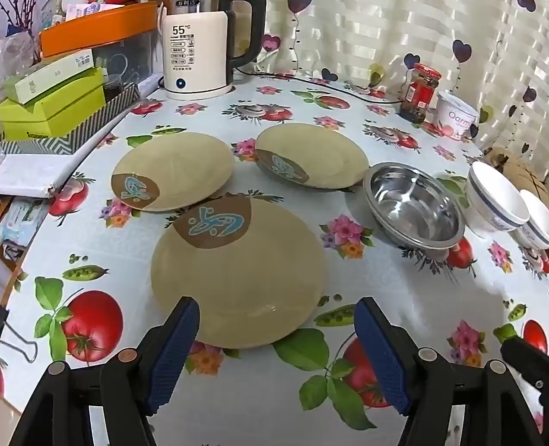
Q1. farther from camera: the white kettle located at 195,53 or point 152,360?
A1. the white kettle located at 195,53

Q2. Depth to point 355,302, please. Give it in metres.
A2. 0.216 m

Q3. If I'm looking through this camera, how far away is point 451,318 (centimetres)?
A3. 20.9 cm

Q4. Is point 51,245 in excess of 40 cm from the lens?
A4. no

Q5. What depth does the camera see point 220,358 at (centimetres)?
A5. 17.6 cm

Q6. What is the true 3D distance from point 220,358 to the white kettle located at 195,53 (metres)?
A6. 0.471 m

